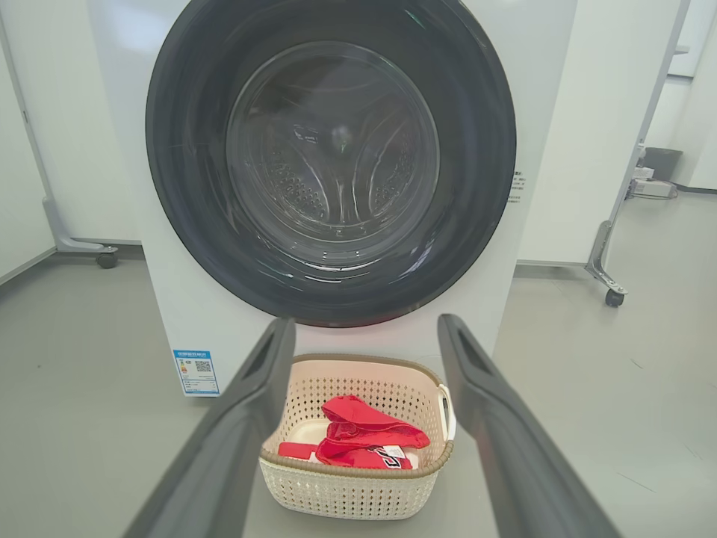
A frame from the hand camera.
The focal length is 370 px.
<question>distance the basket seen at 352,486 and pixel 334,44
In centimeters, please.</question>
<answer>It's about 56 centimeters.</answer>
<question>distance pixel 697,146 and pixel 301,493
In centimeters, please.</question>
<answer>It's about 392 centimeters.</answer>
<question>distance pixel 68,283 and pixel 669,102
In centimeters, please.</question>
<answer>It's about 413 centimeters.</answer>
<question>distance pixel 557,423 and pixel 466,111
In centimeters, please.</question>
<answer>It's about 69 centimeters.</answer>
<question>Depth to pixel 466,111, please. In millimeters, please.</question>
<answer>The camera is 480 millimeters from pixel 466,111.</answer>
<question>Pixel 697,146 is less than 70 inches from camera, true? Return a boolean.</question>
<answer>false</answer>
